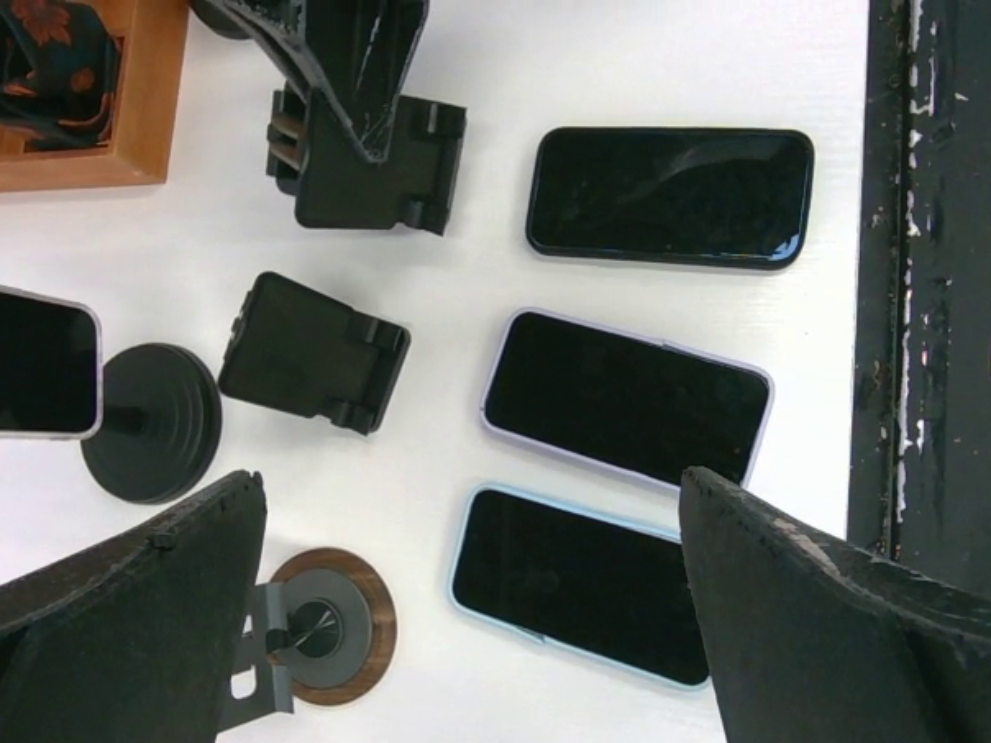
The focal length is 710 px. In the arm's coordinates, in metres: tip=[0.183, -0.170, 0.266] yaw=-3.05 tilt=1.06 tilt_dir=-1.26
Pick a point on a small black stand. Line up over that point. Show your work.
Small black stand: pixel (151, 450)
Going straight down, the gripper lands at: (640, 489)
Error right in the image ≈ -0.320 m
Error up in the image ≈ 0.027 m
Image right, in the arm's axes = (cos(yaw), sin(yaw)) = (cos(-3.05), sin(-3.05)) = (-0.996, -0.091)
Image up, in the arm's axes = (-sin(yaw), cos(yaw)) = (0.091, -0.996)
Move = error right * image right + error up * image up = -0.320 * (-0.996, -0.091) + 0.027 * (0.091, -0.996) = (0.321, 0.002) m
New position = tip + move = (0.183, -0.170) + (0.321, 0.002) = (0.504, -0.168) m
Distance to move = sqrt(0.321^2 + 0.002^2) = 0.321 m
Lined up before the move (within 0.02 m)? 0.321 >= 0.02, so no
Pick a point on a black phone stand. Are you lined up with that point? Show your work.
Black phone stand: pixel (315, 356)
Going straight down, the gripper lands at: (640, 489)
Error right in the image ≈ -0.167 m
Error up in the image ≈ 0.074 m
Image right, in the arm's axes = (cos(yaw), sin(yaw)) = (cos(-3.05), sin(-3.05)) = (-0.996, -0.091)
Image up, in the arm's axes = (-sin(yaw), cos(yaw)) = (0.091, -0.996)
Move = error right * image right + error up * image up = -0.167 * (-0.996, -0.091) + 0.074 * (0.091, -0.996) = (0.173, -0.059) m
New position = tip + move = (0.183, -0.170) + (0.173, -0.059) = (0.356, -0.229) m
Distance to move = sqrt(0.173^2 + (-0.059)^2) = 0.183 m
Lined up (within 0.02 m)? 0.183 >= 0.02, so no
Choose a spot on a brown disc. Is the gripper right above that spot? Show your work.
Brown disc: pixel (330, 558)
Going straight down, the gripper lands at: (640, 489)
Error right in the image ≈ -0.189 m
Error up in the image ≈ -0.042 m
Image right, in the arm's axes = (cos(yaw), sin(yaw)) = (cos(-3.05), sin(-3.05)) = (-0.996, -0.091)
Image up, in the arm's axes = (-sin(yaw), cos(yaw)) = (0.091, -0.996)
Move = error right * image right + error up * image up = -0.189 * (-0.996, -0.091) + (-0.042) * (0.091, -0.996) = (0.184, 0.059) m
New position = tip + move = (0.183, -0.170) + (0.184, 0.059) = (0.367, -0.111) m
Distance to move = sqrt(0.184^2 + 0.059^2) = 0.193 m
Lined up (within 0.02 m)? 0.193 >= 0.02, so no
